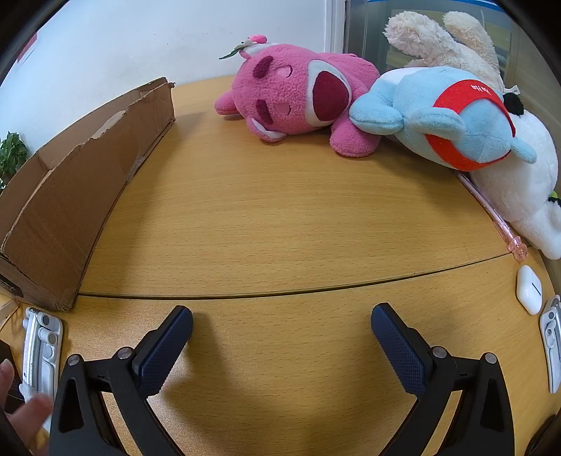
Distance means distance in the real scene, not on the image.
distance between point (328, 364) and point (312, 412):
0.027 meters.
distance between point (261, 288) and point (366, 230):
0.081 meters.
distance between point (235, 329) and point (262, 250):
0.050 meters.
nearer the camera, point (262, 250) or point (235, 329):
Point (235, 329).
sensor-to-point (366, 230) distance:
0.141 meters.
point (245, 134) distance from viewpoint:
0.217 meters.
